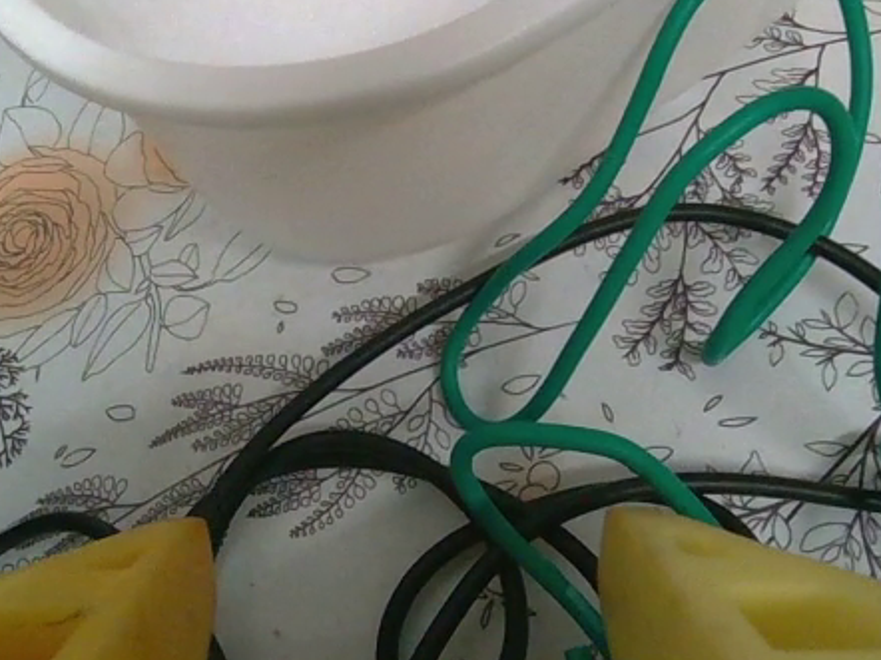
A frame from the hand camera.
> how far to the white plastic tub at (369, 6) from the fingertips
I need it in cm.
Around 12.0 cm.
